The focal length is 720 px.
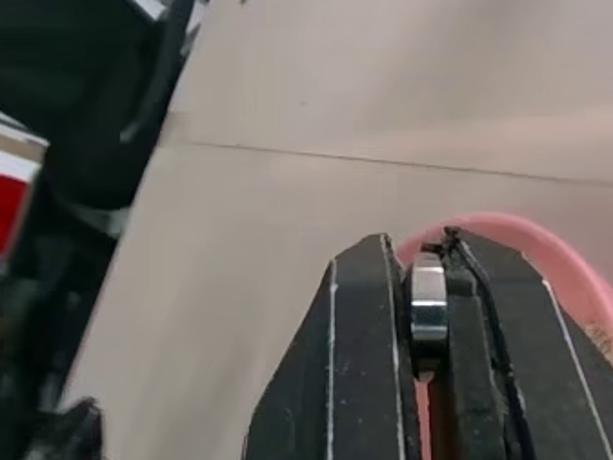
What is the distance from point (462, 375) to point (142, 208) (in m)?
0.67

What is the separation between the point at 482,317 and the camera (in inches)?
2.95

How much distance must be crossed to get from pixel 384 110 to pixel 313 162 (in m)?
0.07

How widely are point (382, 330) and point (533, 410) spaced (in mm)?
17

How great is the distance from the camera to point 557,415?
6.1 cm

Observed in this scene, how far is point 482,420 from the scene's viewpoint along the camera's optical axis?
6.4cm

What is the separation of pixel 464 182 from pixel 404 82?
89 millimetres

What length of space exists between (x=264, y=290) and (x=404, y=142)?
133 mm

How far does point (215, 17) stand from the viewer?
0.71 m

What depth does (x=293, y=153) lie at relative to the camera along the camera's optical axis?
463 millimetres

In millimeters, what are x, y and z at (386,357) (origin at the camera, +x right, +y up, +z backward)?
(8, -12, -68)

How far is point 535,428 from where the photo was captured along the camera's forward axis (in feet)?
0.20

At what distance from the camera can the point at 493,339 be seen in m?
0.07

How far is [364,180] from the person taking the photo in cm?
38.5

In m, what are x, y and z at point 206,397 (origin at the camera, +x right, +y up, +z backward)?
(-0.060, -0.103, -0.452)

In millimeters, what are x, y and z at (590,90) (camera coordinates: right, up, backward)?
(110, 54, -267)

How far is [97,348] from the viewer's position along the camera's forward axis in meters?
0.69
